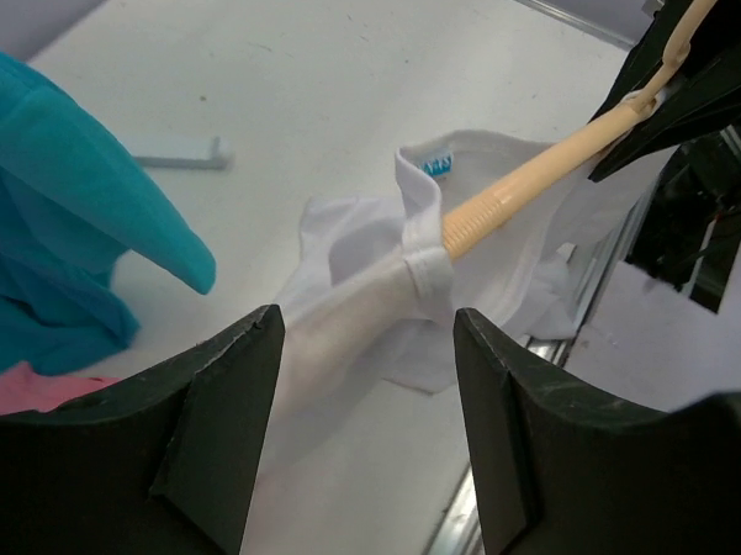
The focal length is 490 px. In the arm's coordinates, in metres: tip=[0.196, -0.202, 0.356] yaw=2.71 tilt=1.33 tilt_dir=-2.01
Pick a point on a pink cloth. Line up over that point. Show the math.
Pink cloth: pixel (25, 391)
Spot straight below the gripper: (366, 335)
Error right in the image: about -0.313 m
Error up in the image: about 0.030 m, ignoring height (the point only appears below the landing spot because of the viewpoint)
Image right, in the arm's axes = (cos(yaw), sin(yaw)) = (cos(2.71), sin(2.71)) = (-0.908, 0.418)
Image up, in the arm's axes = (-sin(yaw), cos(yaw)) = (-0.418, -0.908)
Move = error right * image right + error up * image up = -0.313 * (-0.908, 0.418) + 0.030 * (-0.418, -0.908) = (0.272, -0.158) m
Goal = tip + move = (0.196, -0.202) + (0.272, -0.158) = (0.468, -0.360) m
Distance to move = sqrt(0.272^2 + (-0.158)^2) = 0.315 m
Lined up before moving (within 0.02 m)? 0.315 >= 0.02, so no
